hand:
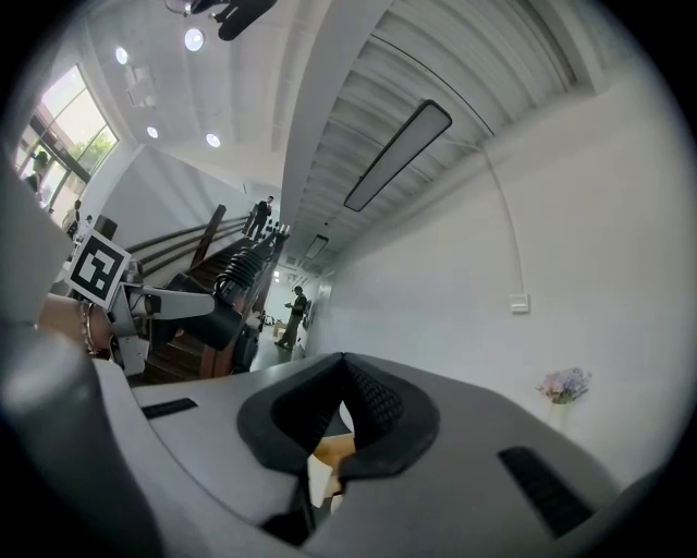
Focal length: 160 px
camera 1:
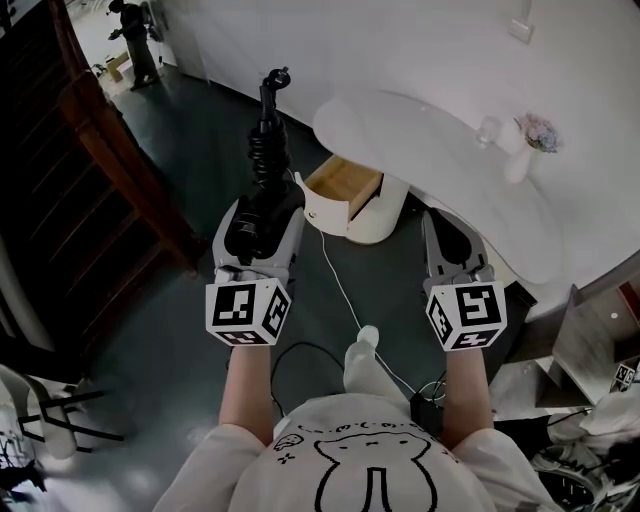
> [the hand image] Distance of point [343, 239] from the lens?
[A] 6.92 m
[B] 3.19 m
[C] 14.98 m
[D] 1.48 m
[B] 3.19 m
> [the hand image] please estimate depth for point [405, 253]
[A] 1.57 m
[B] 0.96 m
[A] 1.57 m
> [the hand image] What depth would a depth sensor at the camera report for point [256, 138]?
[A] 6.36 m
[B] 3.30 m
[B] 3.30 m
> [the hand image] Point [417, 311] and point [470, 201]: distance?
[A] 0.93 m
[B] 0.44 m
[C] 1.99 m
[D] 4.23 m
[A] 0.93 m
